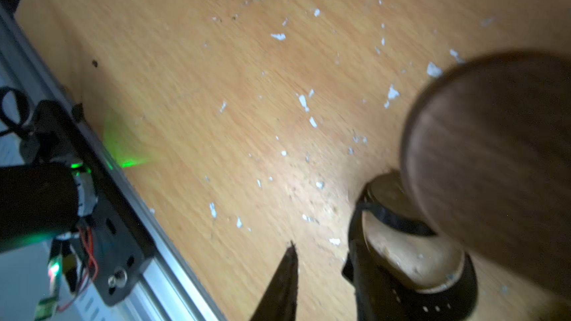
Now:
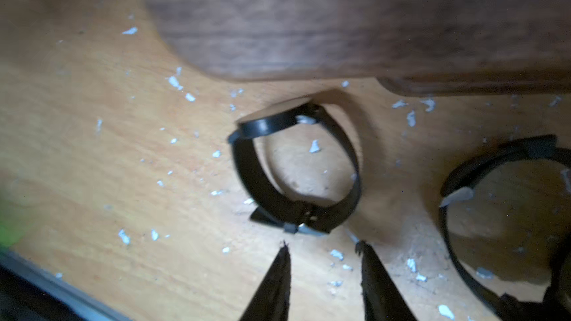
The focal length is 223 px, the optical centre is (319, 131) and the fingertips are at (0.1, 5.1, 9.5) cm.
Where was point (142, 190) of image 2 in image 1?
[241, 180]
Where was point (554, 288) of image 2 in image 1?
out of view
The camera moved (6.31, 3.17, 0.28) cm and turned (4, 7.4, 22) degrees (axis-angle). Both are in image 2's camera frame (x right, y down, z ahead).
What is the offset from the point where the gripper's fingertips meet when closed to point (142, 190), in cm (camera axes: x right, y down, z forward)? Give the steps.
Match in image 1: (241, 180)
Lens distortion: small
Corrected for the turn = (241, 180) rotated by (-4, -7.4, -22) degrees = (235, 233)
Shift in x = 235 - 142 = 93 px
Pixels from centre = 235 - 319 = -84 px
Depth = (focal length · move right - pixels from centre · move ahead) / shift = (223 · 6.31 - (-84) · 0.28) / 93 = (1407.13 - (-23.52)) / 93 = 1430.65 / 93 = 15.4 cm
Right of the camera ≈ -12.3 cm
Down from the camera ≈ 3.8 cm
Offset = (right, down, depth) - fingertips = (-12.3, 3.8, 15.4) - (0.1, 5.1, 9.5) = (-12.4, -1.3, 5.9) cm
Between the fingers? no
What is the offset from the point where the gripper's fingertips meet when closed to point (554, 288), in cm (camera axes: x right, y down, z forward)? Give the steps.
Match in image 1: out of view, so can't triangulate
Depth by eye ≈ 10.5 cm
Right of the camera ≈ 11.1 cm
Down from the camera ≈ 7.0 cm
Offset = (right, down, depth) - fingertips = (11.1, 7.0, 10.5) - (0.1, 5.1, 9.5) = (11.0, 1.9, 1.0) cm
Between the fingers? no
